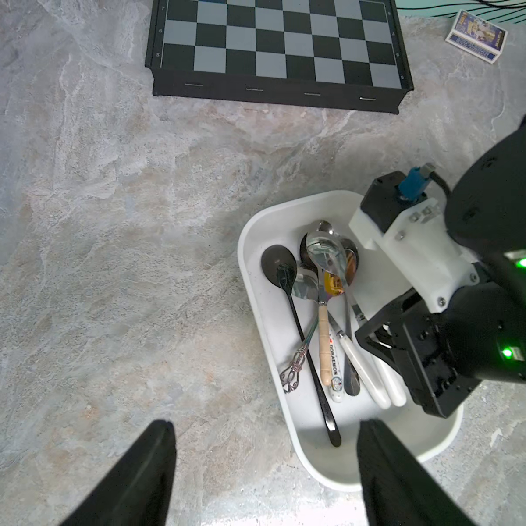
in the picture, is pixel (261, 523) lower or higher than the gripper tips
lower
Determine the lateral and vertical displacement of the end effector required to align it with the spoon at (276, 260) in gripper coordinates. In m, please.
0.011 m right, 0.060 m down
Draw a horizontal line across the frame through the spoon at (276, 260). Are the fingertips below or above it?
below
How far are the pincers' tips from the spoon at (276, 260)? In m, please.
0.254 m
